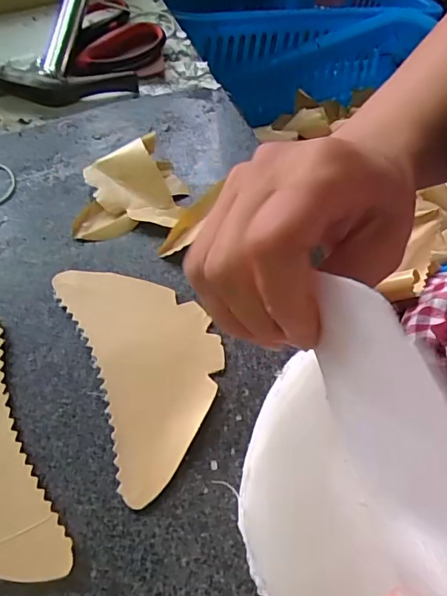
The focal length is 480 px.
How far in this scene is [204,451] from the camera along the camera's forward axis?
256 millimetres

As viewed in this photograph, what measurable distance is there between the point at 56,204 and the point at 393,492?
296mm

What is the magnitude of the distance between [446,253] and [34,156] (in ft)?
1.411

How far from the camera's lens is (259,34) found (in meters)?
0.662

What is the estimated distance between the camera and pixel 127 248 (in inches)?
12.92

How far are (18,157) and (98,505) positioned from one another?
270mm

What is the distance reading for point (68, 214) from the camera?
1.130ft

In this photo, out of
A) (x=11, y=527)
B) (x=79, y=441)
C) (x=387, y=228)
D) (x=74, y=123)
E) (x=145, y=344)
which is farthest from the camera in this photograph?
(x=74, y=123)

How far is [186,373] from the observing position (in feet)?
0.908

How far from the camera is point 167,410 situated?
265 millimetres

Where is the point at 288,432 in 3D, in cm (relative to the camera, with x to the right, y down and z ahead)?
(3.3, 6.7, 23.8)

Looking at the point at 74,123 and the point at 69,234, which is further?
the point at 74,123

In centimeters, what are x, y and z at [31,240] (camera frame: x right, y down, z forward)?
(-13.3, -4.0, 33.1)

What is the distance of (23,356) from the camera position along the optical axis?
0.934 ft

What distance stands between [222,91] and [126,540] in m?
0.363

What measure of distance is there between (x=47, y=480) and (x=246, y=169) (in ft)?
0.605

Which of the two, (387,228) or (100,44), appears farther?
(100,44)

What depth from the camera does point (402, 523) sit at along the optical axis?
0.148 meters

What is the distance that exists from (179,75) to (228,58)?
0.773 ft

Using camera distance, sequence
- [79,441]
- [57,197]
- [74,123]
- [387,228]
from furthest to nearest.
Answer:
1. [74,123]
2. [57,197]
3. [79,441]
4. [387,228]

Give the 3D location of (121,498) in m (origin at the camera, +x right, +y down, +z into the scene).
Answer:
(-0.052, 0.102, 0.242)

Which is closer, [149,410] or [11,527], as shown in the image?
[11,527]

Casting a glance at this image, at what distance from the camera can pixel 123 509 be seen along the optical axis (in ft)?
0.788
